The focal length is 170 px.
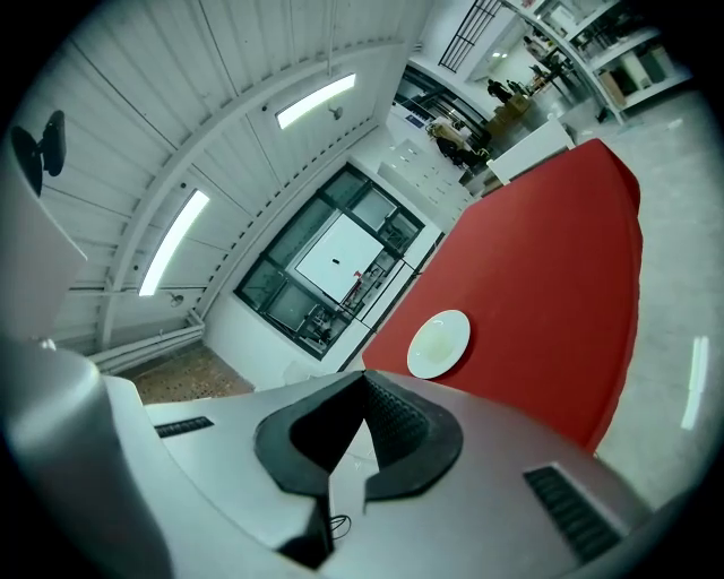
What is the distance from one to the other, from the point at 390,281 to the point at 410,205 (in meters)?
1.502

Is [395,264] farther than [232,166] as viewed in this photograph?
Yes

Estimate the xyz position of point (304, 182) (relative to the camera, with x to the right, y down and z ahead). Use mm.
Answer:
(-1067, -1858, 2581)

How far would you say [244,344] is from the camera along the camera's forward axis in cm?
254.0

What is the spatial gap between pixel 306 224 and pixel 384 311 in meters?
2.093

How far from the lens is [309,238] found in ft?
9.493

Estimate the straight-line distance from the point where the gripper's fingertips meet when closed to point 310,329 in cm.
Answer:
300.9

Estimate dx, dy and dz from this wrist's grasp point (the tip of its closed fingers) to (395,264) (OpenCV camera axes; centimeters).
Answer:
(51.3, -50.3, 283.7)

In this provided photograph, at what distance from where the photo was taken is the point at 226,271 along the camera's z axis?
2448mm

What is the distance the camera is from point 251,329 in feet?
8.453

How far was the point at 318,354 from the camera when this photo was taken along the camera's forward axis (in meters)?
2.902

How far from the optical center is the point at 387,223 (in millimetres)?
3041

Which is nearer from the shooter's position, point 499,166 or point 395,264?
point 499,166

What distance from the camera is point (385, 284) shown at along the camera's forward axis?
291.2 cm

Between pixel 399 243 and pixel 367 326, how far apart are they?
1.612 meters

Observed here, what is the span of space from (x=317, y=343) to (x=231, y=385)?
1605mm

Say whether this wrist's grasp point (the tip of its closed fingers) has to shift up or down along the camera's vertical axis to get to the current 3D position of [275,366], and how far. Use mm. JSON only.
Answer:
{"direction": "down", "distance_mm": 1294}

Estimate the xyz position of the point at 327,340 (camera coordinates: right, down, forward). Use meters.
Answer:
(-0.691, 0.910, 2.916)

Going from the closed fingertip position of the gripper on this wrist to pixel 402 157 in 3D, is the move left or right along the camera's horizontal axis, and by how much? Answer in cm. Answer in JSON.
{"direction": "right", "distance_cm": 61.9}

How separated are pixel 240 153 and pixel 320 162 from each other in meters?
1.531

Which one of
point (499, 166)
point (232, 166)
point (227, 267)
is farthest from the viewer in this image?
point (227, 267)

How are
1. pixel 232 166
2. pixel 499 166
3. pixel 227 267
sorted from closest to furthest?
1. pixel 499 166
2. pixel 232 166
3. pixel 227 267

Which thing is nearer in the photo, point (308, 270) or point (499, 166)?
point (499, 166)

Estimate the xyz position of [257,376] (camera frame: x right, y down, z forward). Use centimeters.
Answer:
(-194.3, 153.9, 255.0)

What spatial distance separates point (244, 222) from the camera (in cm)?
220.2

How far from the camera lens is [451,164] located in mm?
2647

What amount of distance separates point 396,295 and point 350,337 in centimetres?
107.5
